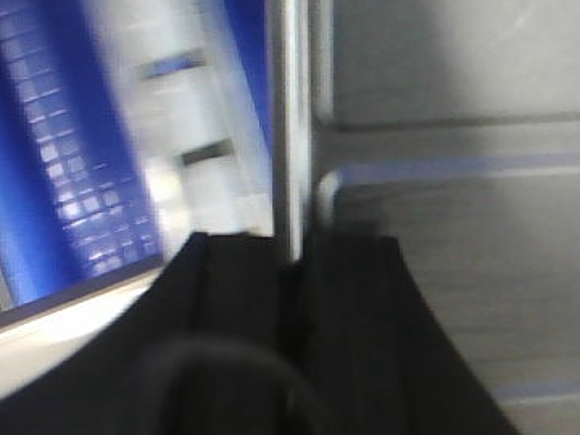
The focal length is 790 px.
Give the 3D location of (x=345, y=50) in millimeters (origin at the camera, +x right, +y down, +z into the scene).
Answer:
(8, -24, 112)

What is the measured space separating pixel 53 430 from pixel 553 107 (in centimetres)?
8.5

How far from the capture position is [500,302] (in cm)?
13.8

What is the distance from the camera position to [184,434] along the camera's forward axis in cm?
8.0

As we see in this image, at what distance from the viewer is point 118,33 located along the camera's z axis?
0.895ft

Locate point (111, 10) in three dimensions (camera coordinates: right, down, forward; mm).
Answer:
(-62, -72, 272)

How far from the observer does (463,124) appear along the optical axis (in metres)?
0.120

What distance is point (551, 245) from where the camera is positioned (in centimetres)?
13.3

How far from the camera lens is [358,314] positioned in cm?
9.6

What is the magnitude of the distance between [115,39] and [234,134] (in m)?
0.054

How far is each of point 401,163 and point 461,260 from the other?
21 millimetres

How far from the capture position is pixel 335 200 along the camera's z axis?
121 mm

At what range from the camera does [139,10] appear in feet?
0.886

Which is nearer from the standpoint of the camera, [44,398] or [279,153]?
[44,398]

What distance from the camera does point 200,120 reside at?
27.6 centimetres

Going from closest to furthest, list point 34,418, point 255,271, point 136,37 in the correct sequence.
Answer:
point 34,418 → point 255,271 → point 136,37

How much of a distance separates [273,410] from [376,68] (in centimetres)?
5.3

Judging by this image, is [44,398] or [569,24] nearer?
[44,398]

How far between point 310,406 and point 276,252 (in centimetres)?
3.1

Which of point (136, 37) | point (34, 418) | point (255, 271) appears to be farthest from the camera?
point (136, 37)

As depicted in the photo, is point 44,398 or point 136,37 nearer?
point 44,398

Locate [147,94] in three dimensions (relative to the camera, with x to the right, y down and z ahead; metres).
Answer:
(-0.050, -0.043, 0.273)
